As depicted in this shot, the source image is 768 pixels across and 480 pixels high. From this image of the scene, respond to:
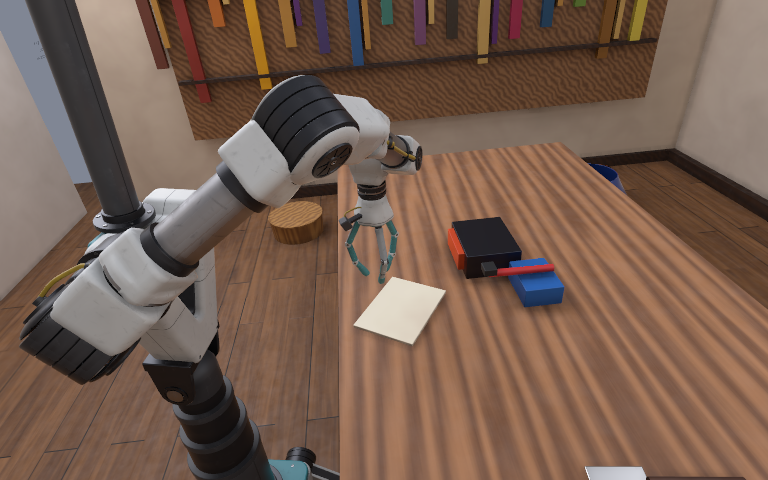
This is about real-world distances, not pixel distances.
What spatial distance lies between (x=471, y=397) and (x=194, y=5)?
290.8cm

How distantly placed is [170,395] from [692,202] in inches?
133.88

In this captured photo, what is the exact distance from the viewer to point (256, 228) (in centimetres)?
319.0

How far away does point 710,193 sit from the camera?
3.165 meters

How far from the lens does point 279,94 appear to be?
0.489m

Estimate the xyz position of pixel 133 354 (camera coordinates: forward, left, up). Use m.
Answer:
(2.211, 1.230, -0.562)

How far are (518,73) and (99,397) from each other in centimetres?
311.5

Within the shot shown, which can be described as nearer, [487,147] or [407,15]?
[407,15]

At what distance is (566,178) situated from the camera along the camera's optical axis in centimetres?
161.1

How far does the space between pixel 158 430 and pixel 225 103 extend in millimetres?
2129

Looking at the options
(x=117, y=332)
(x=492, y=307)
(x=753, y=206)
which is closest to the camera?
(x=117, y=332)

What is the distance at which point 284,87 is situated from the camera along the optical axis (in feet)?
1.609

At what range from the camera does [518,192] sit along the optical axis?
5.070 ft

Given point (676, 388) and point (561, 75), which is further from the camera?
point (561, 75)

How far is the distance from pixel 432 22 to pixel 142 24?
6.044 feet

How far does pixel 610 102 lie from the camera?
339.9 centimetres

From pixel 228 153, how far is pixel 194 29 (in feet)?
9.266

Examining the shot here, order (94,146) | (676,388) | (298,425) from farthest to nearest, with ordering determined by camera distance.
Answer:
(298,425) → (676,388) → (94,146)

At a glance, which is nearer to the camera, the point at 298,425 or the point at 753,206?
the point at 298,425

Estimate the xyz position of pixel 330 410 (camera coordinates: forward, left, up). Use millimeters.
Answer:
(1857, 221, -703)

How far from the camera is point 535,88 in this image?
322.7 centimetres

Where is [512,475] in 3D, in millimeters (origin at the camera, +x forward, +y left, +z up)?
(722, -206, -377)

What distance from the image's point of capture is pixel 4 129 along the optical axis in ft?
9.288
